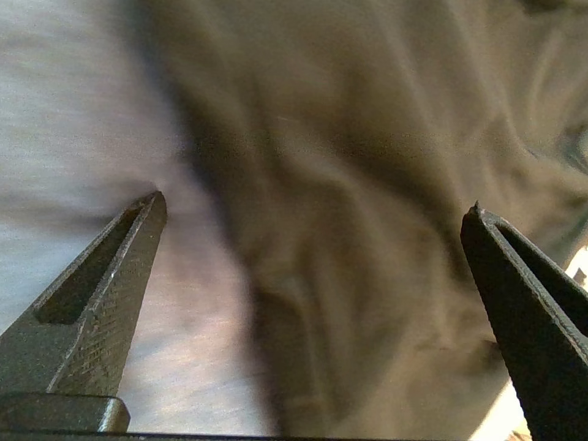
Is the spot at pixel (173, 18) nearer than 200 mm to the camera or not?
yes
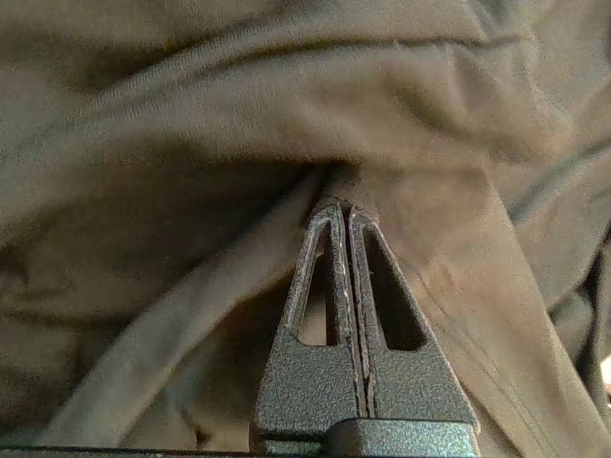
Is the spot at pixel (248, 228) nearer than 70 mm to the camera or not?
no
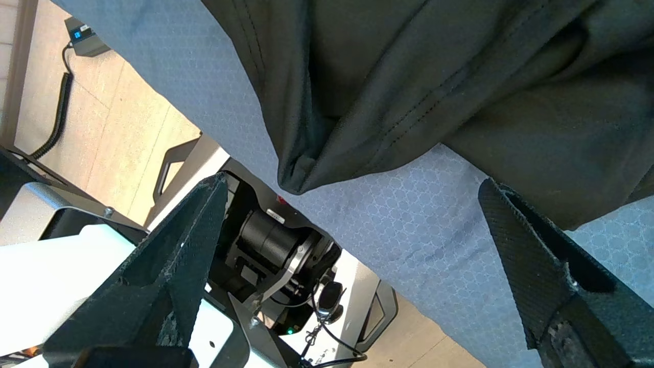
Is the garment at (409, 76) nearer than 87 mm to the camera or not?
no
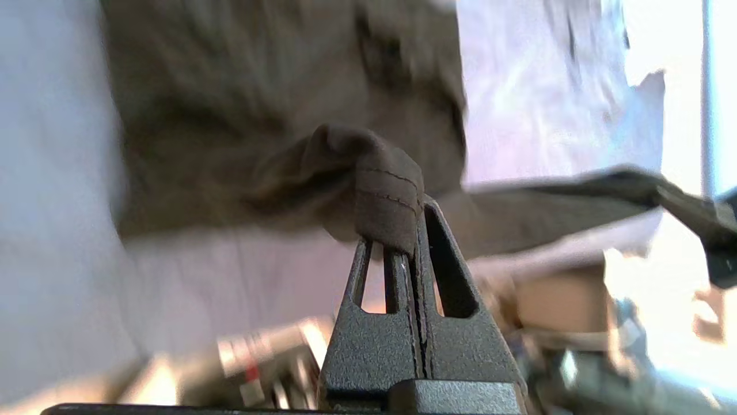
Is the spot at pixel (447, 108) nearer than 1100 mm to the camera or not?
yes
